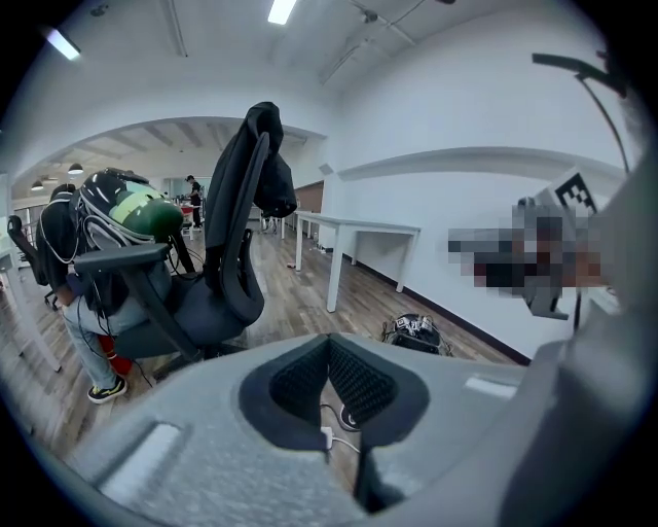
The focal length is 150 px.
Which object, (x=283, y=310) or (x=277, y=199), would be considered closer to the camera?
(x=277, y=199)

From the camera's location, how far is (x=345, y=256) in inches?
104.99

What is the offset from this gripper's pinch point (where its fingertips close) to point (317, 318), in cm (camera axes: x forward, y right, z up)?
(105.1, -9.9, -39.9)

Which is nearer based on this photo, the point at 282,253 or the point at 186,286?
the point at 186,286

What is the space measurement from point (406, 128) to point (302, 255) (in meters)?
2.30

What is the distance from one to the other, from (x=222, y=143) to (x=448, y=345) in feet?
21.54

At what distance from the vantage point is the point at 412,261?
155.7cm

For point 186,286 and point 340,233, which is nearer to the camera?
point 186,286

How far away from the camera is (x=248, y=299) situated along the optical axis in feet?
1.58

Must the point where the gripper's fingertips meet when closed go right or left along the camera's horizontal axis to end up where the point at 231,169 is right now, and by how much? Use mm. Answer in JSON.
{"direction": "left", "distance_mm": 268}

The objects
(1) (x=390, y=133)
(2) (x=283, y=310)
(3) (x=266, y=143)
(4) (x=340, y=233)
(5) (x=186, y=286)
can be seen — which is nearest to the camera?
(3) (x=266, y=143)

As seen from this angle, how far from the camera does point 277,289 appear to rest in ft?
4.89

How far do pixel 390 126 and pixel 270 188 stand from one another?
1764 millimetres

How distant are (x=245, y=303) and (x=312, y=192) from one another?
379.6 centimetres

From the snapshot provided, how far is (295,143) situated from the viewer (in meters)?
4.05

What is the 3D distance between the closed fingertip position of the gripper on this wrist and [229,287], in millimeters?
432

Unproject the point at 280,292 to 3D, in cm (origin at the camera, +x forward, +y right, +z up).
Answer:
(145.3, -47.3, -31.5)

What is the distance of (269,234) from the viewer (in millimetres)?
4152

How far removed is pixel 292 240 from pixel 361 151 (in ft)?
8.05

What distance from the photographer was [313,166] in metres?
3.42

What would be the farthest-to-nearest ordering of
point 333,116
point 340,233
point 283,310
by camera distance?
point 333,116, point 283,310, point 340,233

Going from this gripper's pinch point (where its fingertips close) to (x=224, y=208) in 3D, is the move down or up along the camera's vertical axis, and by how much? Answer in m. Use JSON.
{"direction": "up", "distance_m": 0.189}

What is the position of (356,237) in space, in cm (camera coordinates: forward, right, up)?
(237.4, 42.4, 36.0)

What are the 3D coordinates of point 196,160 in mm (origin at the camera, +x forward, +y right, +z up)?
(3586, -4267, 3248)

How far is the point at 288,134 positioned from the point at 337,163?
7.415 feet

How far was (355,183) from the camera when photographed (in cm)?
228.0

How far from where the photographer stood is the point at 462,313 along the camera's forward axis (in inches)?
42.99
